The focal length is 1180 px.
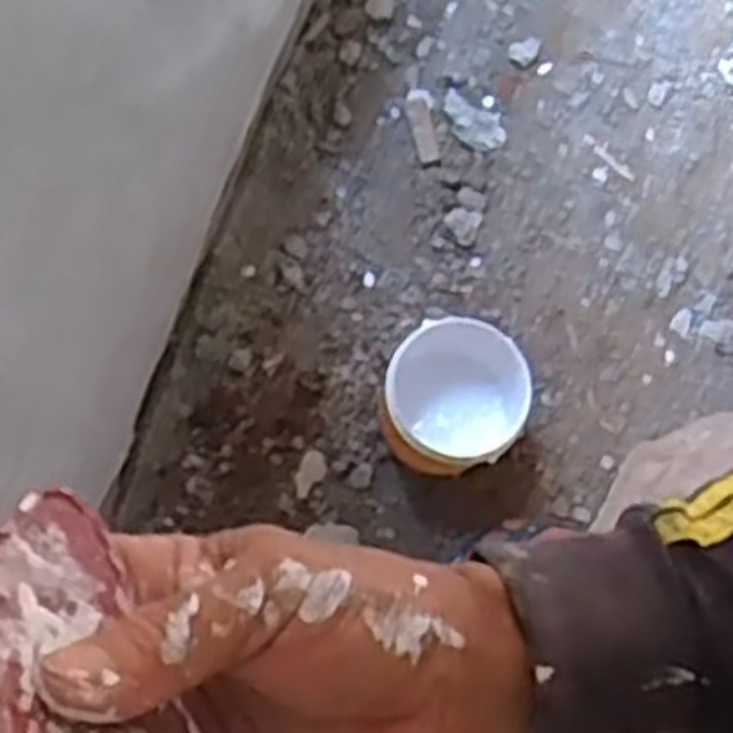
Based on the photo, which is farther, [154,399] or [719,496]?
[154,399]

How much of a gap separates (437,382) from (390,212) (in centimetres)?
23.1

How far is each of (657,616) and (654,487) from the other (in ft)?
3.362

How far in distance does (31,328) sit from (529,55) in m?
0.815

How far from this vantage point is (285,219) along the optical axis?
1416mm

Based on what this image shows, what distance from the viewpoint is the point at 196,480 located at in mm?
1334

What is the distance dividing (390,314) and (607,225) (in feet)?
0.941

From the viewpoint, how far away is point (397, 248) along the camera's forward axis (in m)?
1.416

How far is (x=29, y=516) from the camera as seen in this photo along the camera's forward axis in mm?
330

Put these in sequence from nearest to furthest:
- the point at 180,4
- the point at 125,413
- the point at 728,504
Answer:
1. the point at 728,504
2. the point at 180,4
3. the point at 125,413

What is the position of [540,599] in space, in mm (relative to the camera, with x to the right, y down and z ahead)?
(53, 71, 354)

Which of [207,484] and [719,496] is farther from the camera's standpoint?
[207,484]

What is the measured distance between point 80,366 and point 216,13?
1.082 feet

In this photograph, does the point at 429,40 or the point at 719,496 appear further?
the point at 429,40

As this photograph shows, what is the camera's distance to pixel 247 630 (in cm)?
31.1

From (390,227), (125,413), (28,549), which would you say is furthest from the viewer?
(390,227)

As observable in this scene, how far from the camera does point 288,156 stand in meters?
1.427

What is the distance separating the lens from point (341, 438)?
1362 mm

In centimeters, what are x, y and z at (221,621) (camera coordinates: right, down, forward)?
(-3.8, 6.7, 31.0)

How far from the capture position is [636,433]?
1392 mm

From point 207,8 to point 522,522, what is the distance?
65.6 cm

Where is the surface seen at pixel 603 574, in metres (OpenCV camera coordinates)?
(0.074, 0.065, 0.361)

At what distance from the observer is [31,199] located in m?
0.817
